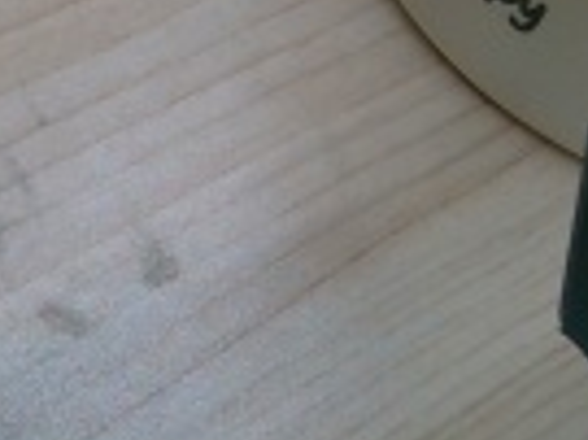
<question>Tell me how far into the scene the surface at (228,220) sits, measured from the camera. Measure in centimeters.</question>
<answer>14.8 cm.</answer>
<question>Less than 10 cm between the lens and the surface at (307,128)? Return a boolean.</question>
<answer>False</answer>
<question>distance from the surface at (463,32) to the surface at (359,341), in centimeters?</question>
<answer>Estimated: 5.4 cm.</answer>
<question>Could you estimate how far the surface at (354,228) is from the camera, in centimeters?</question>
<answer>Roughly 15.2 cm.</answer>
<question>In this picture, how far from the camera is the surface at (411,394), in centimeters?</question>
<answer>Looks like 14.3 cm.</answer>
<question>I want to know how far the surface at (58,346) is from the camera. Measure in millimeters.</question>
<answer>133 mm from the camera.</answer>
